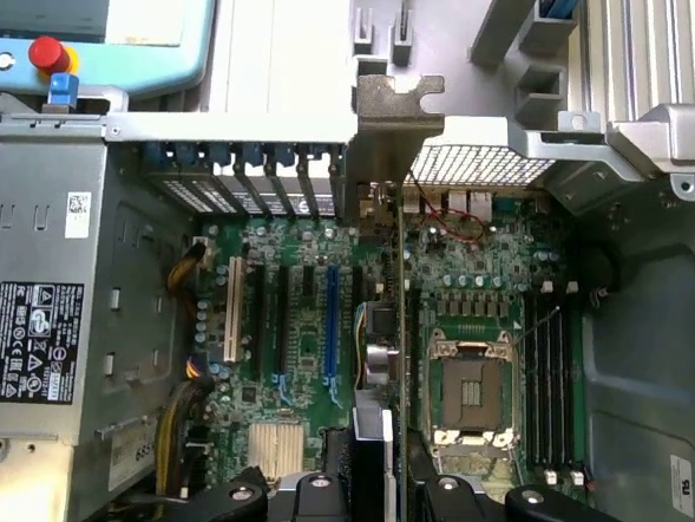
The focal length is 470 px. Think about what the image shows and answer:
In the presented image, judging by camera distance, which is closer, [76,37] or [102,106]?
[102,106]

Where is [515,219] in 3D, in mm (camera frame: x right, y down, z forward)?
(143, -36, 401)

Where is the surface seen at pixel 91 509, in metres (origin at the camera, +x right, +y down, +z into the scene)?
(-0.145, 0.141, 0.254)

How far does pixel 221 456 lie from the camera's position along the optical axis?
0.372 meters

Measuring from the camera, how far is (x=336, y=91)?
0.442 meters

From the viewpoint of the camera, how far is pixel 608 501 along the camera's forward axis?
33.8cm

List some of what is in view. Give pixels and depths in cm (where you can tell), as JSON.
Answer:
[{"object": "processor socket", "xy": [473, 389], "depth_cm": 37.9}, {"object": "gpu", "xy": [401, 276]}, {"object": "motherboard", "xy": [302, 324], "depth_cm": 39.0}]

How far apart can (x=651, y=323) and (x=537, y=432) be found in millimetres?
133

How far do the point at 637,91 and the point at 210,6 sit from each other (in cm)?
40.5

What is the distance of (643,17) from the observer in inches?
17.77

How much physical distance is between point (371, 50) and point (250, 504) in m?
0.417

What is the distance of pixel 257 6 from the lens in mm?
458

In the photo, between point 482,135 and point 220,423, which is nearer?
point 482,135

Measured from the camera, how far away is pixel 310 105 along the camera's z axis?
1.444ft

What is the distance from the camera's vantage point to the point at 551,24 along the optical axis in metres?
0.405

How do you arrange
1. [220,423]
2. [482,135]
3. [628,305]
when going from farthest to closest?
[220,423] > [628,305] > [482,135]

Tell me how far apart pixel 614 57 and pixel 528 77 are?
0.348 ft

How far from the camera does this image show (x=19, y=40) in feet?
1.343
